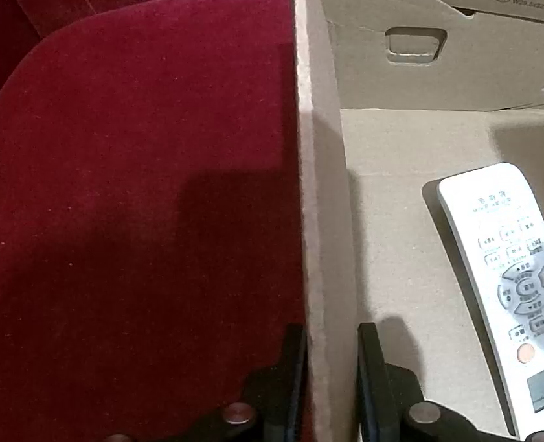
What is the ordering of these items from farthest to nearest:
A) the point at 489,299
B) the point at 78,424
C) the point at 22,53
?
1. the point at 22,53
2. the point at 78,424
3. the point at 489,299

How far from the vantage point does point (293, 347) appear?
3.80 inches

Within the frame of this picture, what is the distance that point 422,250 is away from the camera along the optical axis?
0.605ft

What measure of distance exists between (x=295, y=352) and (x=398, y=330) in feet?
0.31

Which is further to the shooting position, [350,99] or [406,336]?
[350,99]

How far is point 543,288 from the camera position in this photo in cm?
14.9

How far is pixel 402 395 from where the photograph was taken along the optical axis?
81mm

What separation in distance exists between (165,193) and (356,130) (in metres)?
0.11

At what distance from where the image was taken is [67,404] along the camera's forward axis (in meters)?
0.18

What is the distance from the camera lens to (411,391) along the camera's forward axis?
0.272ft

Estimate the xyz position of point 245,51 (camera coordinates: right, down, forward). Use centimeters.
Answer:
(-2.1, -11.8, 26.1)

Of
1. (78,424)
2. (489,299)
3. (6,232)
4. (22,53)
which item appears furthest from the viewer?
(22,53)

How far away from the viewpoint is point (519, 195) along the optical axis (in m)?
0.16

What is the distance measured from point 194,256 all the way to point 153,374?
2.50 inches

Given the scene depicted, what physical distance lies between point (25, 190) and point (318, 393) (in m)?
0.25

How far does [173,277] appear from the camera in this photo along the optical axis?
0.20 m

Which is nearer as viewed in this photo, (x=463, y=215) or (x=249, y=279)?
(x=463, y=215)

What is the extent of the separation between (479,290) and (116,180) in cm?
20.6

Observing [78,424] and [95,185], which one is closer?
[78,424]

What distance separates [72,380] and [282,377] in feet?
0.51

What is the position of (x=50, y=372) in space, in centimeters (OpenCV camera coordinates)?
(-12.6, 8.1, 18.6)

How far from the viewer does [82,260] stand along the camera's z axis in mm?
210

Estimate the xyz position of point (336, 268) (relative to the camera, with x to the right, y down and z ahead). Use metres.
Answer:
(0.015, 0.011, 0.090)
